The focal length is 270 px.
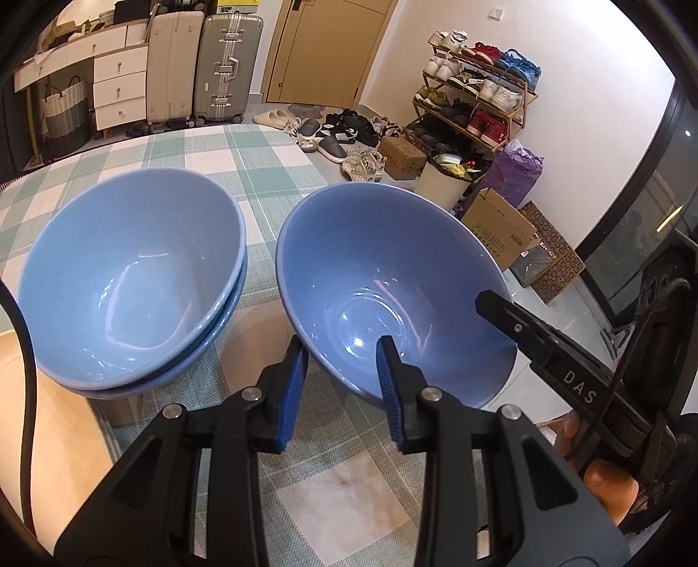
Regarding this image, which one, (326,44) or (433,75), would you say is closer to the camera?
(433,75)

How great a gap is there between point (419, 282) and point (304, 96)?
2434 millimetres

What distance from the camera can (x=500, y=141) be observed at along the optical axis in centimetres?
120.6

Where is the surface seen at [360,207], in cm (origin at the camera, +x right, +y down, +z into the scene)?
(1.3, -4.4, 17.7)

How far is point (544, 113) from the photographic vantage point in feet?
3.484

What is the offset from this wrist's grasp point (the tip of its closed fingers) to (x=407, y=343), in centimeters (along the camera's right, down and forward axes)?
(4.8, 1.5, 5.3)

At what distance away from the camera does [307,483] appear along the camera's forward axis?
12.9cm

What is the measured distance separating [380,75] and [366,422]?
2.770 m

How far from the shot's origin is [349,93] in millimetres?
2134

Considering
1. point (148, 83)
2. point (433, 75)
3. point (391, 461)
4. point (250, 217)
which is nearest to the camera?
point (391, 461)

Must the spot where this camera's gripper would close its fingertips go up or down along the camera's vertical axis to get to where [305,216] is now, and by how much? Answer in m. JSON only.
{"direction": "up", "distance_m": 0.066}

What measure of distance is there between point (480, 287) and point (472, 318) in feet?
0.074

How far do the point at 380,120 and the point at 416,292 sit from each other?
7.432ft

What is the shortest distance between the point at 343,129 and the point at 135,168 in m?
1.667

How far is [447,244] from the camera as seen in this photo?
0.606 feet

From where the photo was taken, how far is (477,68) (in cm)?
115.0

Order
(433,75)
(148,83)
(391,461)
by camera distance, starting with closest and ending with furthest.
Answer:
(391,461) < (148,83) < (433,75)

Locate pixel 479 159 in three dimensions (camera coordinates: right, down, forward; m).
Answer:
(0.828, -0.688, 1.356)

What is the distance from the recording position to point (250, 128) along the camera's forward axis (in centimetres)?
42.9

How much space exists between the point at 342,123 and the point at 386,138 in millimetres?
392

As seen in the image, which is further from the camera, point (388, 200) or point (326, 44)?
point (326, 44)

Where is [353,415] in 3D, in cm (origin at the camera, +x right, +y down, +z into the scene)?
(0.8, 10.0, 17.1)

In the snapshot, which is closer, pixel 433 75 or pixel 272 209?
pixel 272 209

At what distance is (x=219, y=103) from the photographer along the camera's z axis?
1302 mm

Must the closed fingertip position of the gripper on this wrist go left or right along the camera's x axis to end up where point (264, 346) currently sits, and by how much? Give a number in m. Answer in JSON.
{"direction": "left", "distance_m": 0.055}

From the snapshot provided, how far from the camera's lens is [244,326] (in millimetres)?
188

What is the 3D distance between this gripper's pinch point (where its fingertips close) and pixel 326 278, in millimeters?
53
